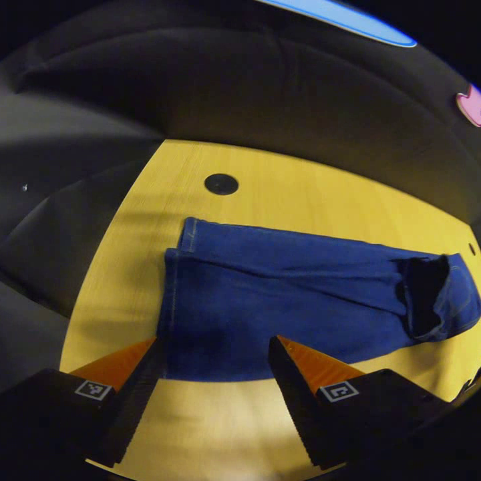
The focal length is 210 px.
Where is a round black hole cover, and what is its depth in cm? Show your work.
Pixel: (222, 184)
Edges: (204, 184), (238, 184)
Apparent size = 238 − 204 = 34 px
True size ≈ 5.1 cm
Depth = focal length × true size / apparent size = 210 × 5.1 / 34 = 31.5 cm
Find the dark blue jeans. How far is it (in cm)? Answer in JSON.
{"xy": [361, 299], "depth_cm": 24.1}
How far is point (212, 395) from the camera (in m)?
0.168
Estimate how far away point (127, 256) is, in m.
0.243
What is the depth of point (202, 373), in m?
0.179
